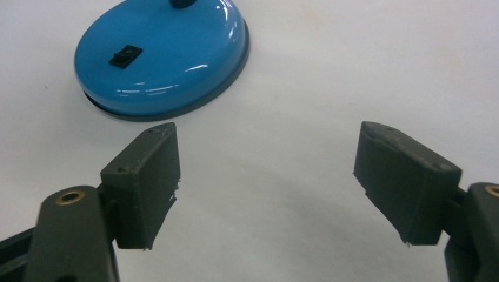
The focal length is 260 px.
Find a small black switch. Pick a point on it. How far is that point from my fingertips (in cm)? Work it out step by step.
Where the fingertips would meet: pixel (269, 160), depth: about 11.2 cm
Small black switch: pixel (125, 56), depth: about 18.2 cm
Ahead = object depth - fingertip depth = 18.2 - 11.2 = 7.0 cm
Right of the fingertips: about -9.7 cm
Down from the fingertips: about -6.9 cm
Distance = sqrt(ahead^2 + right^2 + down^2) = sqrt(7.0^2 + (-9.7)^2 + (-6.9)^2) = 13.8 cm
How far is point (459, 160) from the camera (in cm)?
14.2
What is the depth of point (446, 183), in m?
0.069
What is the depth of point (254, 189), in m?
0.146
